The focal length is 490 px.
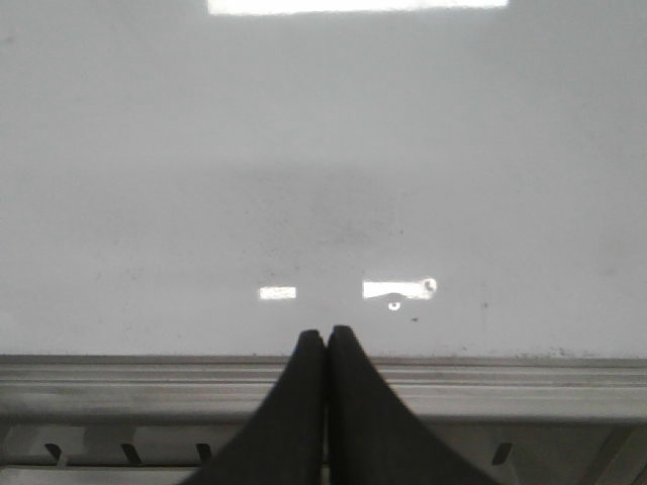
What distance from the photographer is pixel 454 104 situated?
0.173 m

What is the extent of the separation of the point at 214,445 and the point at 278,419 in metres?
0.105

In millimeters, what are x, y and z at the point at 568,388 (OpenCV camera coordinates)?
(75, 49, 155)

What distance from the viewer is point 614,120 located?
17.2 centimetres

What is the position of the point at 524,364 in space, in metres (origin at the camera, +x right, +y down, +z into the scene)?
(0.062, 0.042, 0.158)

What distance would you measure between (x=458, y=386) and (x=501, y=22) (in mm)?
125

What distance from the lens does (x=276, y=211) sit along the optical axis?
6.76 inches

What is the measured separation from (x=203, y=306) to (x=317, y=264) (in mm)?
41

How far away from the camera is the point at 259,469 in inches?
2.49

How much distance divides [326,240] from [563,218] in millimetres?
81

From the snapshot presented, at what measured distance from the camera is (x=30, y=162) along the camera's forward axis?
0.176 metres

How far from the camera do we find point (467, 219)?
6.66 inches

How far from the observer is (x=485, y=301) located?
0.539 ft

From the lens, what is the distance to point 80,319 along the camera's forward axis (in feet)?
0.540

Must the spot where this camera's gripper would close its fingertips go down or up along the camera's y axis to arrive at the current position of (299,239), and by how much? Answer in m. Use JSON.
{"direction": "up", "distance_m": 0.029}

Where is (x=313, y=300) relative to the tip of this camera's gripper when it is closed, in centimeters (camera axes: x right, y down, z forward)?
(-0.5, -0.8, 5.0)

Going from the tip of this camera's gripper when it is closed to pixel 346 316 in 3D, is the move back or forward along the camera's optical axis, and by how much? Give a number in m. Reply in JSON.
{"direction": "forward", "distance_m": 0.048}

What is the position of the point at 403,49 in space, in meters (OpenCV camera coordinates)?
(0.027, -0.065, 0.176)

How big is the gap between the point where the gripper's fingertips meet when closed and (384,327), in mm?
50

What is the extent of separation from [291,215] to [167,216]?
0.044m

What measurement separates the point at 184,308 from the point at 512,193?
0.118 meters

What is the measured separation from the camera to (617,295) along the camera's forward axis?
164mm
